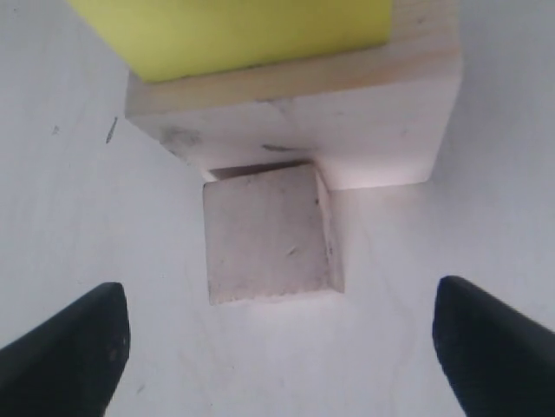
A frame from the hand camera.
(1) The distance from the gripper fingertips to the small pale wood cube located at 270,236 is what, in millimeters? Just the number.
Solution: 24
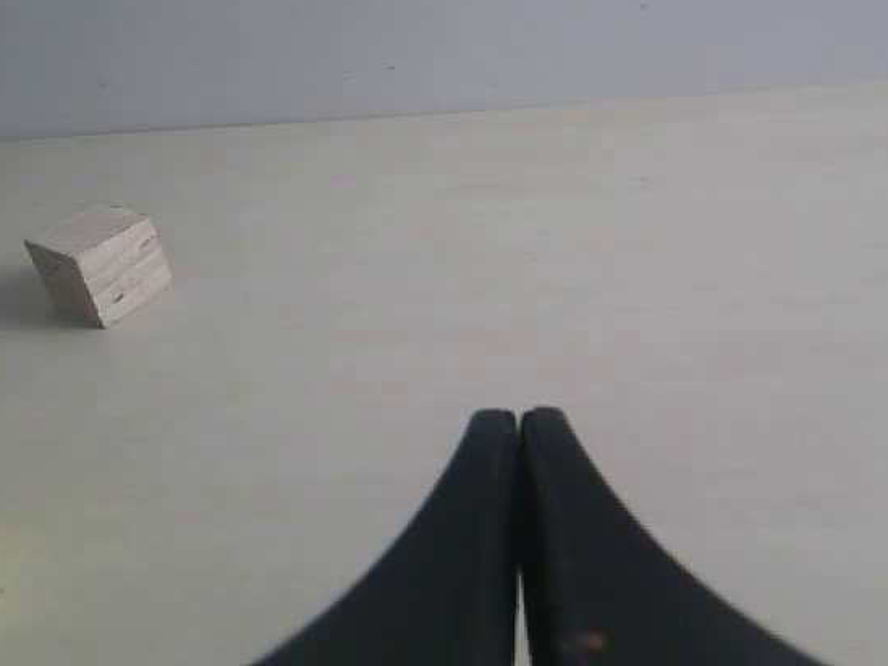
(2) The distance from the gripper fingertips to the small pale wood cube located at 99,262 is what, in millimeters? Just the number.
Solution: 399
